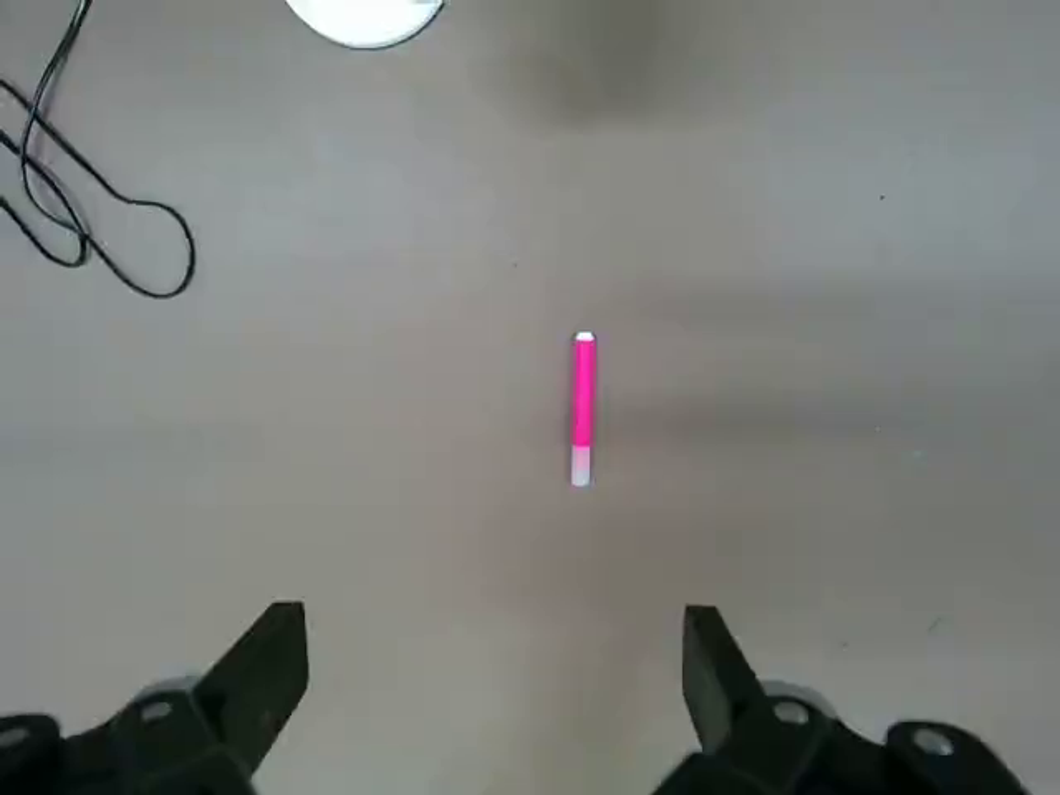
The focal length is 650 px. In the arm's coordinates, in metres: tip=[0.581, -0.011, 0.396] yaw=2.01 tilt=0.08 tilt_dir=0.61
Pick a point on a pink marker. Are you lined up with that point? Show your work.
Pink marker: pixel (583, 398)
Spot straight below the gripper: (524, 369)
Gap right in the image ≈ 0.050 m
Gap up in the image ≈ -0.023 m
Image right, in the arm's axes = (cos(yaw), sin(yaw)) = (cos(2.01), sin(2.01)) = (-0.425, 0.905)
Image up, in the arm's axes = (-sin(yaw), cos(yaw)) = (-0.905, -0.425)
Move = gap right × image right + gap up × image up = 0.050 × (-0.425, 0.905) + (-0.023) × (-0.905, -0.425) = (0.000, 0.055) m
Goal = tip + move = (0.581, -0.011) + (0.000, 0.055) = (0.581, 0.044) m
Length of the move = √(0.000² + 0.055²) = 0.055 m
Lined up (within 0.02 m)? 0.055 ≥ 0.02, so no
